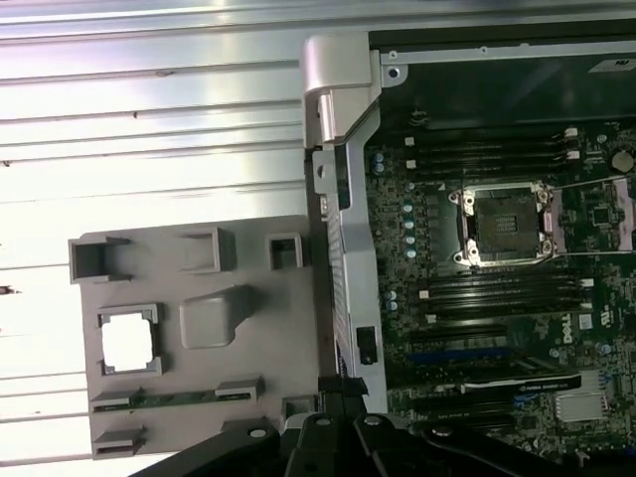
[request] I want to know how far the socket near (503, 223) is from the camera. Report lengths in m. Number only.
[reply] 0.358
[request] How far does the camera sit from pixel (79, 77), in m? Number only.
[reply] 0.375
[request] Tell me the distance from the viewpoint to pixel (397, 215). Report lengths in m. Number only.
[reply] 0.358
